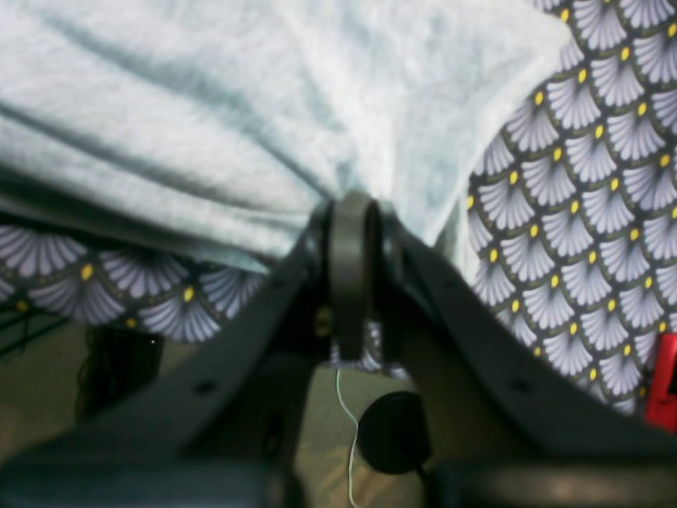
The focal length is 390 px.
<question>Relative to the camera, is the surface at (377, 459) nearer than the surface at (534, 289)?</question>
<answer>nope</answer>
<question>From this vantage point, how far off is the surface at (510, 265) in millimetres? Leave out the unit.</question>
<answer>191</answer>
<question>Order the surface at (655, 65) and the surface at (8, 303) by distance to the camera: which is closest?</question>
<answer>surface at (8, 303)</answer>
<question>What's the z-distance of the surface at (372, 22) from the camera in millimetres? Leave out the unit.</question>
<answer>151</answer>
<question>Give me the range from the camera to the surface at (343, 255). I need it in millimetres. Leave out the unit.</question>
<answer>90</answer>
